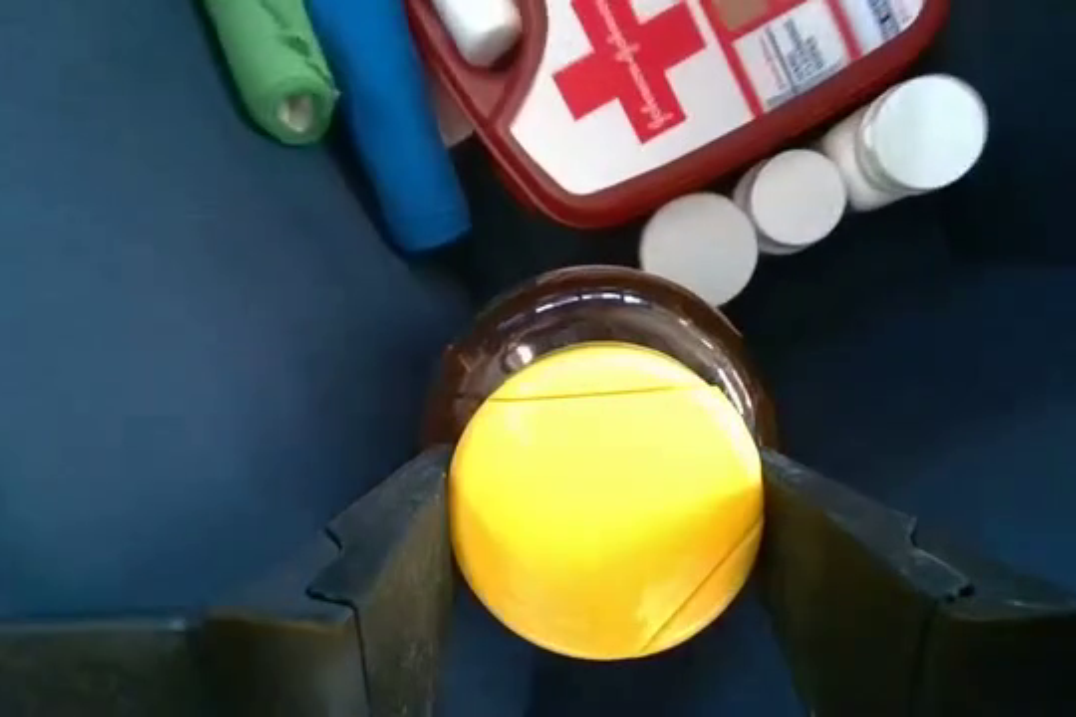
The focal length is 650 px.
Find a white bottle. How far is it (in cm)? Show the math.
Location: (905, 146)
Endpoints: (885, 94), (936, 189)
Size in pixels = √((936 − 885)² + (189 − 94)²) = 108 px
Actual size ≈ 3.8 cm
Depth = focal length × actual size / size in pixels = 650 × 3.8 / 108 = 22.9 cm
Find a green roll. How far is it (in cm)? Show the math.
Location: (277, 62)
Endpoints: (234, 81), (319, 47)
Size in pixels = √((319 − 234)² + (81 − 47)²) = 92 px
Actual size ≈ 2.8 cm
Depth = focal length × actual size / size in pixels = 650 × 2.8 / 92 = 19.8 cm
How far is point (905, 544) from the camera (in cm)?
7.0
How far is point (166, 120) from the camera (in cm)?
16.5
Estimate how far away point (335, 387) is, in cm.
16.9
